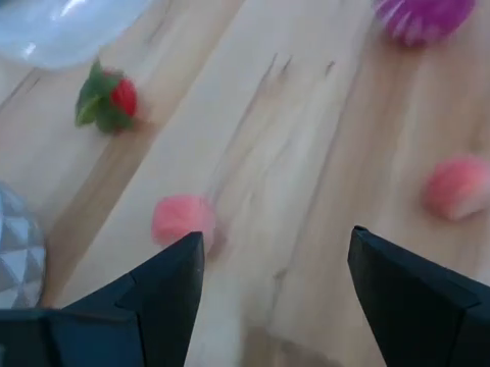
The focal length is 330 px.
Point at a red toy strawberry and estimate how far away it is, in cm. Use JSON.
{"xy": [107, 103], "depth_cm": 18.8}
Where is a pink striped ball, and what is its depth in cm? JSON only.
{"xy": [420, 21], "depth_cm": 18.2}
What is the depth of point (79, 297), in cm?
15.9
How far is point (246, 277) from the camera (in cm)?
15.1
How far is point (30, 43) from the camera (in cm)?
20.4
